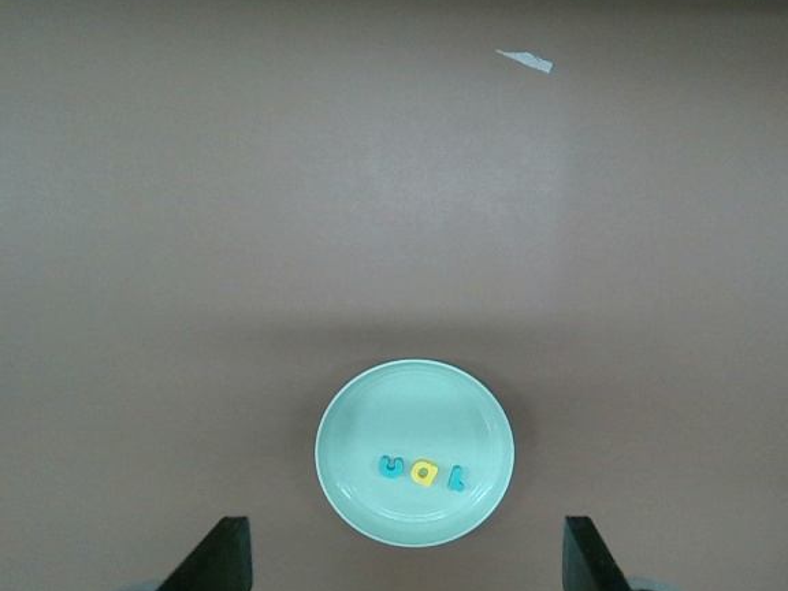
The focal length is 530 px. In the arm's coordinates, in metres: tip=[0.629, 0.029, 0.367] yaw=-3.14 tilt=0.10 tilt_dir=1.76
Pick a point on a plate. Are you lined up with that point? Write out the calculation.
Plate: pixel (415, 441)
Spot straight below the gripper: (425, 321)
Error right in the picture ≈ -0.013 m
Error up in the picture ≈ -0.123 m
Picture right, in the arm's axes = (cos(yaw), sin(yaw)) = (cos(-3.14), sin(-3.14)) = (-1.000, -0.002)
Picture up, in the arm's axes = (-sin(yaw), cos(yaw)) = (0.002, -1.000)
Move = error right * picture right + error up * picture up = -0.013 * (-1.000, -0.002) + (-0.123) * (0.002, -1.000) = (0.013, 0.123) m
Goal = tip + move = (0.629, 0.029) + (0.013, 0.123) = (0.642, 0.152) m
Distance to move = sqrt(0.013^2 + 0.123^2) = 0.124 m
Lined up (within 0.02 m)? 0.124 >= 0.02, so no
